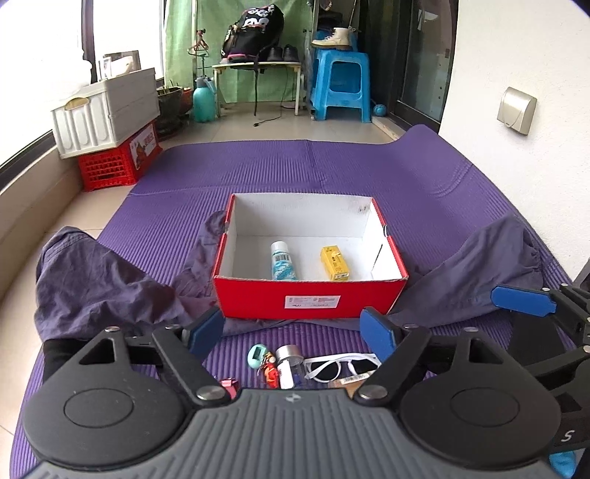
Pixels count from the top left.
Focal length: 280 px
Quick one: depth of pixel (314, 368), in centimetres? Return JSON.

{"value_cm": 37.7}

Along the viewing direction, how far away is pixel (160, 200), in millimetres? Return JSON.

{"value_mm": 731}

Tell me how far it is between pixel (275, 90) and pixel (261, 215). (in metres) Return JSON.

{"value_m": 1.450}

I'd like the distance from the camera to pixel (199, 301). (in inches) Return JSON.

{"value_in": 17.4}

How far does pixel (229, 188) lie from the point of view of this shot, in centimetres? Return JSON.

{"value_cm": 78.3}

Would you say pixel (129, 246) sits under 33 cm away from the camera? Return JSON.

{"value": false}

